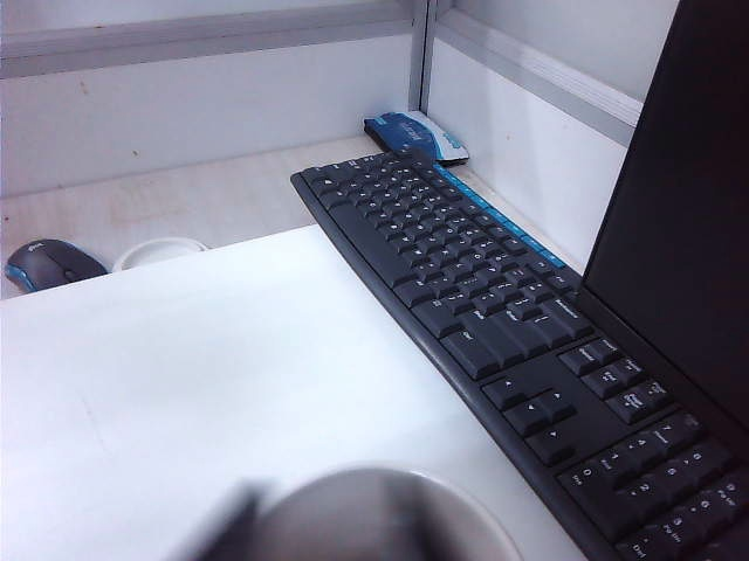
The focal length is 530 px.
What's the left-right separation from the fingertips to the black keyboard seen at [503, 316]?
0.086m right.
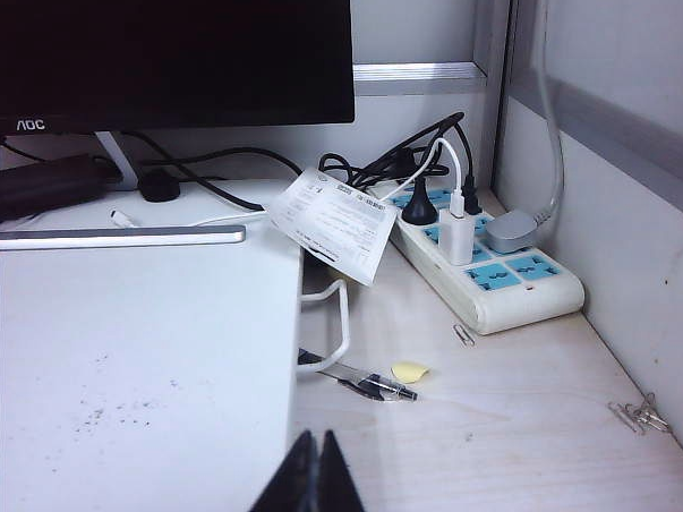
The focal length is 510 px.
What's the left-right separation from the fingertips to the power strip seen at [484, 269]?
0.103m right.
